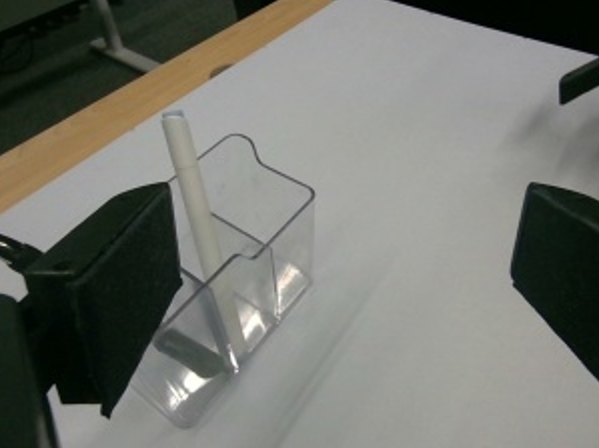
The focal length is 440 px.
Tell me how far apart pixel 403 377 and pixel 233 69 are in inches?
15.25

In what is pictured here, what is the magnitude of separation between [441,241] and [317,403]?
6.06 inches

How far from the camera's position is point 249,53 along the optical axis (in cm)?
55.2

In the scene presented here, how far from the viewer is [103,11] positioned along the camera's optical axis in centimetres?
164.7

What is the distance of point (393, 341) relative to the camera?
0.275 m

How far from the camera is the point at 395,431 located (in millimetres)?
239

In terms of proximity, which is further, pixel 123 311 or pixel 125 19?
pixel 125 19

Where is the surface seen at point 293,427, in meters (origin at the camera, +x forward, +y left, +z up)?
(0.243, 0.003, -0.114)

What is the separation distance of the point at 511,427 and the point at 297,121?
318 mm

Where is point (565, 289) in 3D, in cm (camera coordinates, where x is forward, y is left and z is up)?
(8.5, -5.3, -1.3)

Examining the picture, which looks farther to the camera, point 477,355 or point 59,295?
point 477,355

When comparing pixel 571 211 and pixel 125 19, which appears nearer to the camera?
pixel 571 211

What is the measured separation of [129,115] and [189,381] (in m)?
0.346

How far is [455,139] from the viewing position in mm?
407

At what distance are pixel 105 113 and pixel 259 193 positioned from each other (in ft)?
0.964

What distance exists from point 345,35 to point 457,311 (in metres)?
0.392

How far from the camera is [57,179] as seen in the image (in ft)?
1.269

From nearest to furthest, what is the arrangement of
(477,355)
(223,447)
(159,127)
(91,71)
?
(223,447) < (477,355) < (159,127) < (91,71)

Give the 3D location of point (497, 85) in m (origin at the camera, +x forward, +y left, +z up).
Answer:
(0.464, -0.216, 0.152)

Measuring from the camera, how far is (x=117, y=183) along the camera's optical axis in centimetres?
38.3

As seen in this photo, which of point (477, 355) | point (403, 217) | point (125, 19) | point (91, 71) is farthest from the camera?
point (125, 19)

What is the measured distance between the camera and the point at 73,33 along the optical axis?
1.990 metres

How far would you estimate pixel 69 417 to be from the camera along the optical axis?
0.250 meters
